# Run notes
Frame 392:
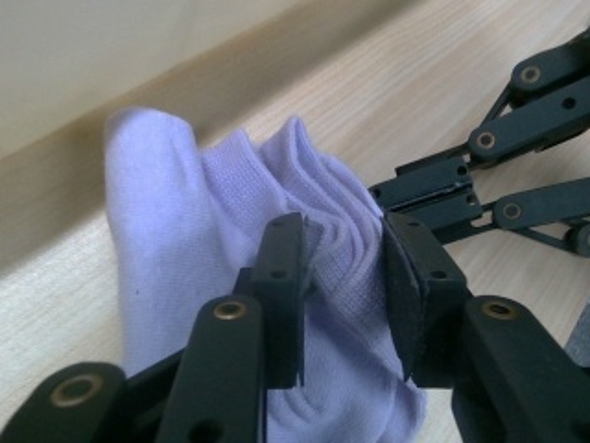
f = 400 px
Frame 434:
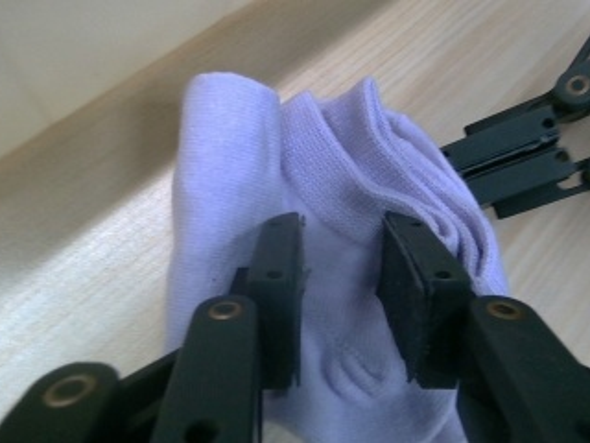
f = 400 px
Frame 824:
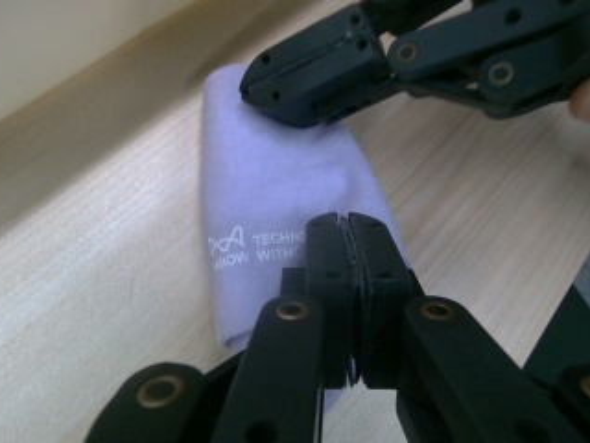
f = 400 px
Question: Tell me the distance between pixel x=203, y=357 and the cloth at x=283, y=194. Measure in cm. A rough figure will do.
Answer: About 6 cm

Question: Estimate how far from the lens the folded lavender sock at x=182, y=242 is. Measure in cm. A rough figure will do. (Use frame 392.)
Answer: About 9 cm

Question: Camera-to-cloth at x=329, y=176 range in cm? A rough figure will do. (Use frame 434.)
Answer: About 9 cm

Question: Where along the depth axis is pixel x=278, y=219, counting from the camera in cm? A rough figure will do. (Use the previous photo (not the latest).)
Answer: About 9 cm

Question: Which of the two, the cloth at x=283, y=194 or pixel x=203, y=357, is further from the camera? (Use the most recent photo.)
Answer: Pixel x=203, y=357

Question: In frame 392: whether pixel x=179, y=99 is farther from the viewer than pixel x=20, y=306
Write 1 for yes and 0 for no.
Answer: 1

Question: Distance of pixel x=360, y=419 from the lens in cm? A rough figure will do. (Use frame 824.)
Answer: About 13 cm

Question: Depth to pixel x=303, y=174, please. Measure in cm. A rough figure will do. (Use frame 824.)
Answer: About 10 cm

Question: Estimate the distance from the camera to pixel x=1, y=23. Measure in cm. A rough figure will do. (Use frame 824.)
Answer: About 9 cm

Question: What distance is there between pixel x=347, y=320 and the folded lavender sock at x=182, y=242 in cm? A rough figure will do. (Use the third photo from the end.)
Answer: About 4 cm

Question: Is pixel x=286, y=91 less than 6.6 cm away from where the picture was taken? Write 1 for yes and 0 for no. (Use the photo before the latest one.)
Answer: 0

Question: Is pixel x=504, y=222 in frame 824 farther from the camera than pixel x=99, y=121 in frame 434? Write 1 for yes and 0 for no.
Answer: 1

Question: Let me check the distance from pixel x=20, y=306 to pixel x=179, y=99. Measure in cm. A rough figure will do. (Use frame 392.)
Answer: About 8 cm

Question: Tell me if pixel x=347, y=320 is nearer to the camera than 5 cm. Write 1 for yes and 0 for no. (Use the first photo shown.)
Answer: 0

